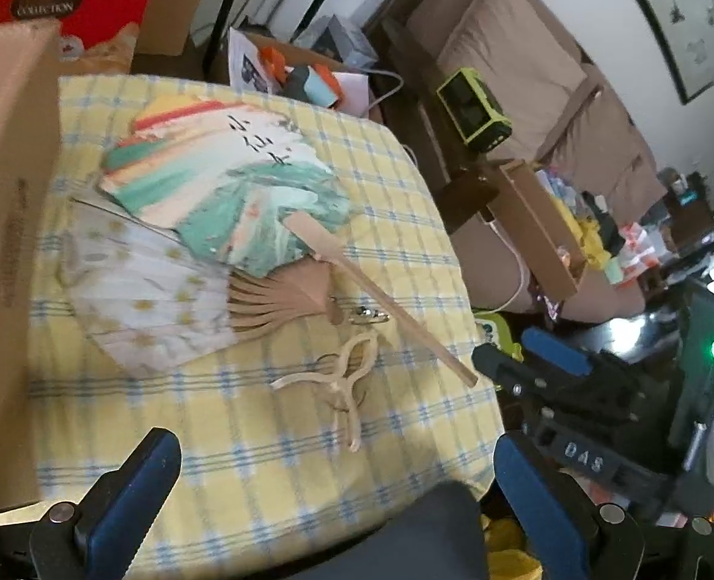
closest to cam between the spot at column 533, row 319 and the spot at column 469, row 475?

the spot at column 469, row 475

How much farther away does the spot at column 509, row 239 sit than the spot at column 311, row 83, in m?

0.237 m

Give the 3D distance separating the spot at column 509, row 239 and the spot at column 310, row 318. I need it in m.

0.783 m

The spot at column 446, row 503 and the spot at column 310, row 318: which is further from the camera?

the spot at column 310, row 318

